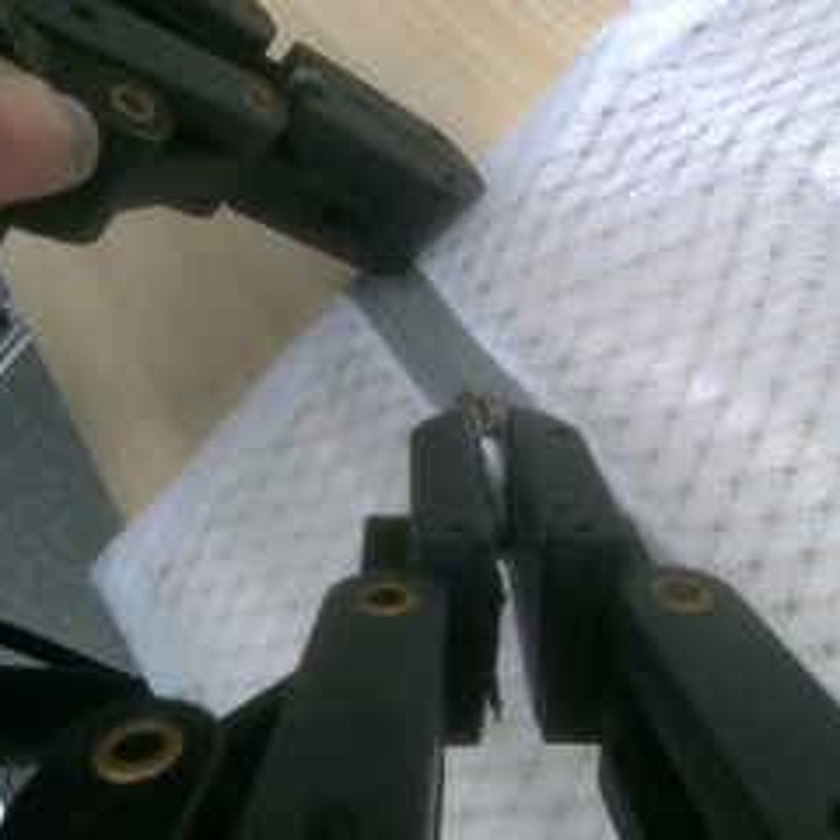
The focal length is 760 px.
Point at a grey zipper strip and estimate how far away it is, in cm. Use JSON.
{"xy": [460, 376], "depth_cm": 14.0}
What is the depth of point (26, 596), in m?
1.00
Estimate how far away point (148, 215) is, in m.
0.18
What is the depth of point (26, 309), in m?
0.20
